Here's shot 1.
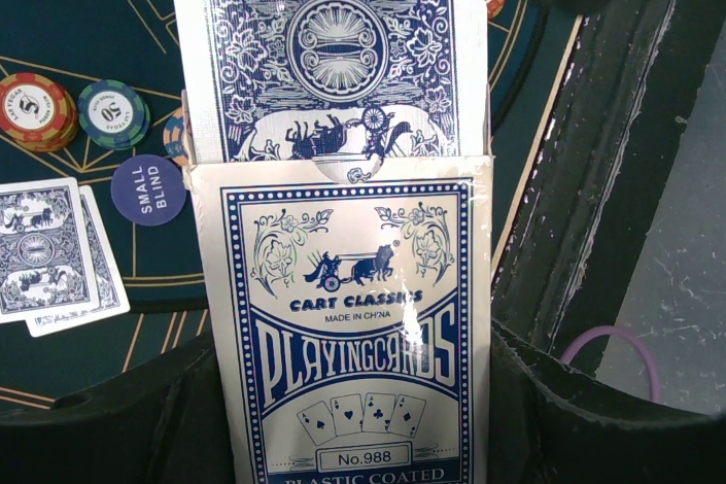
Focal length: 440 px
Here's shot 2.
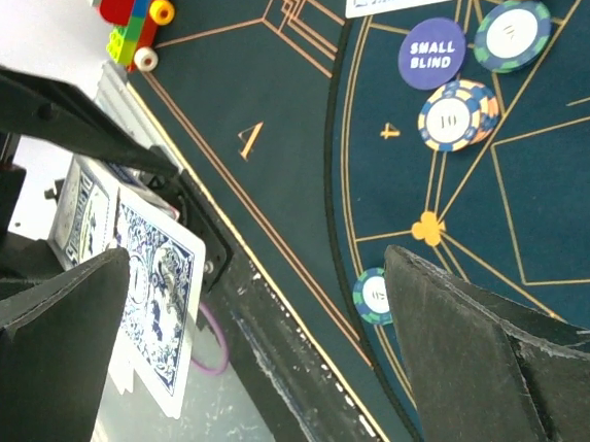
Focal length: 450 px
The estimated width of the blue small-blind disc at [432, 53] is 46 mm.
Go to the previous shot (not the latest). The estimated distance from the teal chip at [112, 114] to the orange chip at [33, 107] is 40 mm.
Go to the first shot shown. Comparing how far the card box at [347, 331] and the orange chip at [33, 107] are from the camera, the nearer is the card box.
